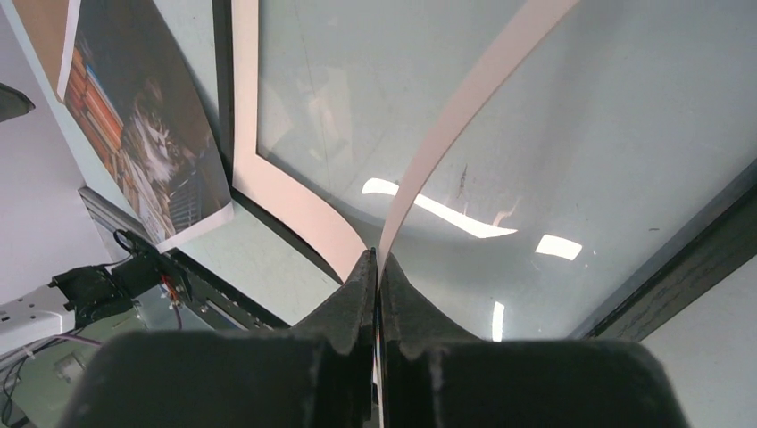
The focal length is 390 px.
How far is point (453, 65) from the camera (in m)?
0.203
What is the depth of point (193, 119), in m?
0.385
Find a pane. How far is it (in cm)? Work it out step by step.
Position in the image: (611, 137)
Edge pixels: (513, 75), (676, 231)
Span in pixels = sqrt((676 - 513)**2 + (231 - 75)**2) = 226 px
True span ~ 10.4 cm
Depth = focal length * true span / span in pixels = 390 * 10.4 / 226 = 17.9 cm
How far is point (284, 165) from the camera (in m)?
0.331
